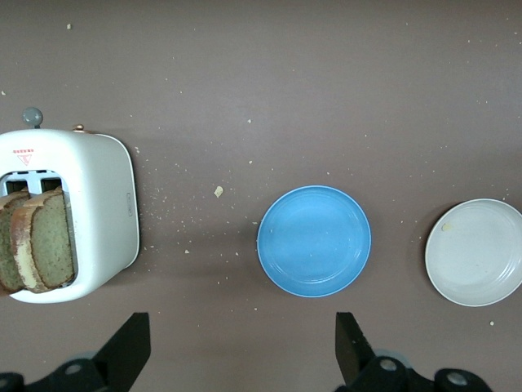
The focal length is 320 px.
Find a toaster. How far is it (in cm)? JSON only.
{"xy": [78, 159], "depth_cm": 38.8}
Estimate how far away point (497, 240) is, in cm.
57.4
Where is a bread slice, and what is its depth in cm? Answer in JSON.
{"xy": [41, 244], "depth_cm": 33.8}
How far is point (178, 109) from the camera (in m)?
0.53
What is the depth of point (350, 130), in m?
0.55
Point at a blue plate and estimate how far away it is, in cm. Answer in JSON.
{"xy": [314, 236], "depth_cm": 56.3}
